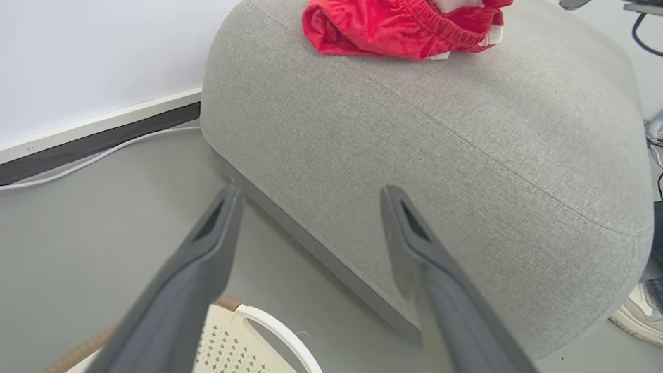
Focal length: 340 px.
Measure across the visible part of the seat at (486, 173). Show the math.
True size ~ 49.5 cm
Endpoints: (218, 162), (652, 180)
Size in pixels = sqrt((652 - 218)**2 + (180 - 162)**2) = 434 px
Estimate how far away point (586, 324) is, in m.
0.283
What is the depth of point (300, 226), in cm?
43.7
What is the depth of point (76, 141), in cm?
50.4
